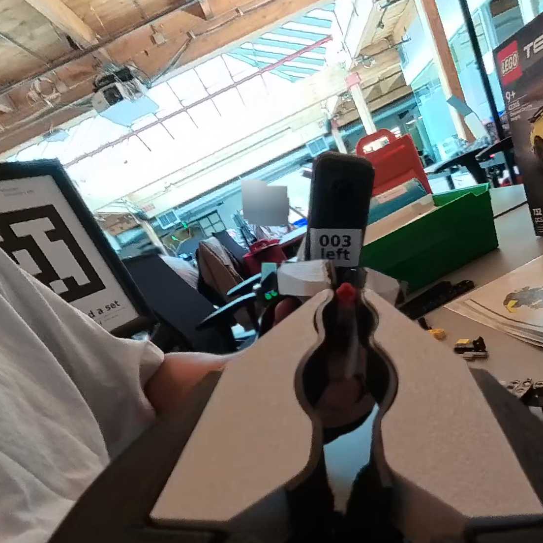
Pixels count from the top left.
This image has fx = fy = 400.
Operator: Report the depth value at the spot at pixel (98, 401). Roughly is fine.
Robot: Depth: 40 cm.
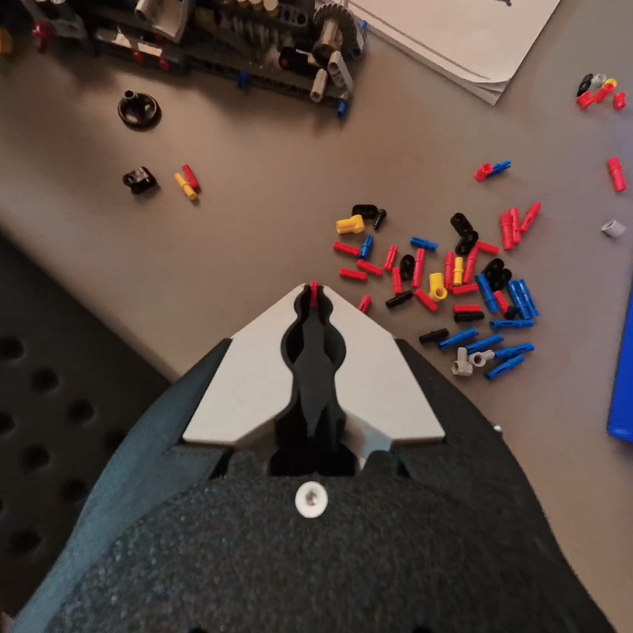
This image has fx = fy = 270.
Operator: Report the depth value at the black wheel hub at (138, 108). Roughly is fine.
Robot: Depth: 16 cm.
